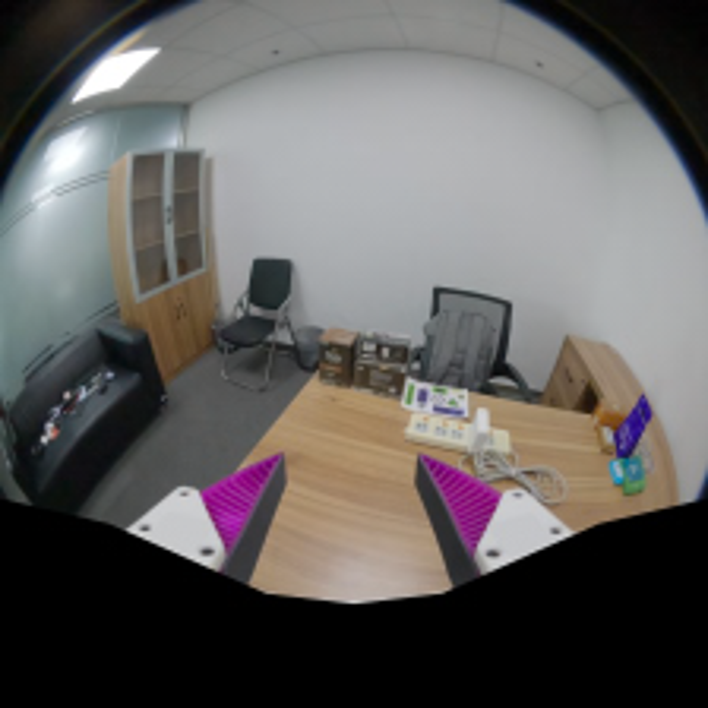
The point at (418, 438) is 2.0cm above the table.
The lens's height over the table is 50.0cm.
